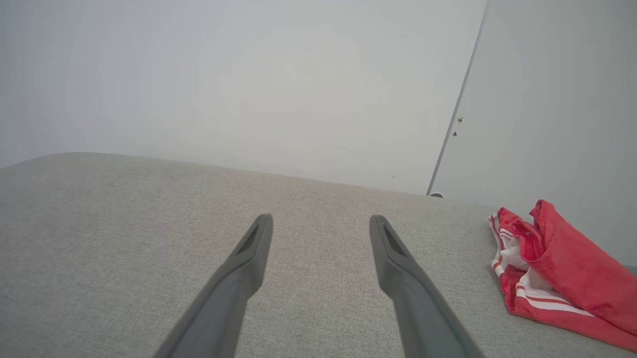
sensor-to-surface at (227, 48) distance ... 59.4 centimeters
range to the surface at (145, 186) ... 40.2 centimeters
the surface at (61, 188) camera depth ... 39.2 centimeters
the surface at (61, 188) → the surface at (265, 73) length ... 45.9 centimeters
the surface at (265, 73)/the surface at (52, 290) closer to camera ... the surface at (52, 290)
